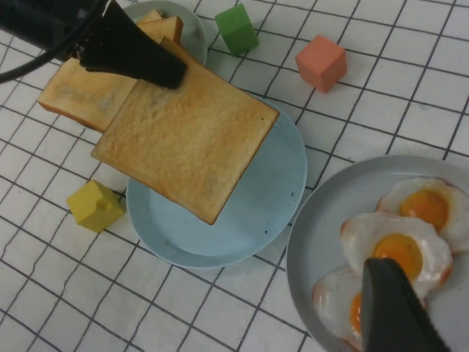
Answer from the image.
The span of the yellow block from edge to edge is 5.1cm.
Measured point to point, the green cube located at x=236, y=29 and the yellow block located at x=94, y=205 are 23.9cm apart.
Seen from the camera, the yellow block lies at a depth of 44.2cm.
